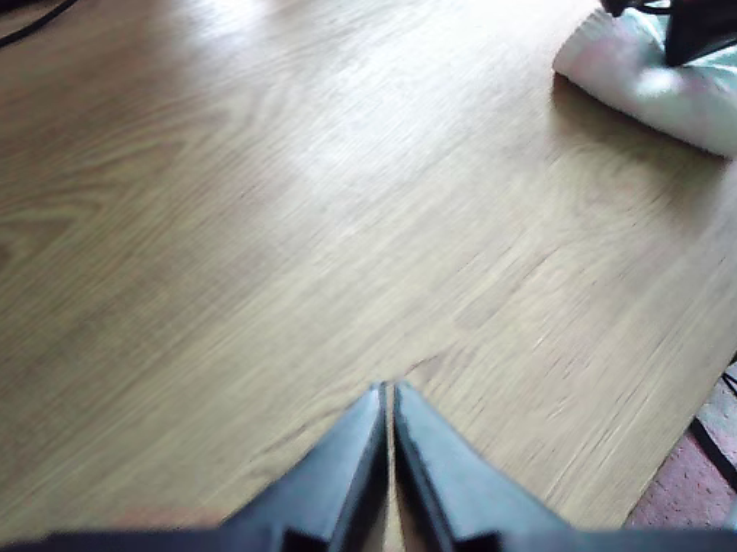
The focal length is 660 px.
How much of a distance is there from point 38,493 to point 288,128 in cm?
22.0

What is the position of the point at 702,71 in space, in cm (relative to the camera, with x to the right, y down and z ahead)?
(18.9, -11.5, 37.0)

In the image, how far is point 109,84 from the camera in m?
0.378

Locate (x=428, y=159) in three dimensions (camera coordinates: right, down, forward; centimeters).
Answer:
(3.3, -6.5, 36.6)

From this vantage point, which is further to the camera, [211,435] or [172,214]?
[172,214]

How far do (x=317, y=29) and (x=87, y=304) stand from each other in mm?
241

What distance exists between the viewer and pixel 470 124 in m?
0.387

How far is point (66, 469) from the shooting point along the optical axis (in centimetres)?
24.7

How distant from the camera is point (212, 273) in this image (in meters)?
0.306

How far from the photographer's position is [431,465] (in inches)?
3.76

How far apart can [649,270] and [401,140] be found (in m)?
0.149

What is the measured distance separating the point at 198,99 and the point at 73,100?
68mm

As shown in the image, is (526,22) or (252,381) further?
(526,22)

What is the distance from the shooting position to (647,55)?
1.248 feet

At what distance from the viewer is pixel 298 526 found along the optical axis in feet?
0.265

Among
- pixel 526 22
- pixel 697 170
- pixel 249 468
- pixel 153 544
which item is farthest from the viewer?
pixel 526 22

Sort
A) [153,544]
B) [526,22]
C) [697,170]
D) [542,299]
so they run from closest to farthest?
[153,544]
[542,299]
[697,170]
[526,22]

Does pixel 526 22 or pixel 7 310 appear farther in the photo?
pixel 526 22

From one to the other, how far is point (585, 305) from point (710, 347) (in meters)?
0.058

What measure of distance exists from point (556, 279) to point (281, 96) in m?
0.190

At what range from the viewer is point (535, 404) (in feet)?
0.925

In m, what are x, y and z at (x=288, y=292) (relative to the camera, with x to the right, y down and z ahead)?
(-0.037, 0.008, 0.304)

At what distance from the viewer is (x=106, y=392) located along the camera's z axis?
0.267 metres
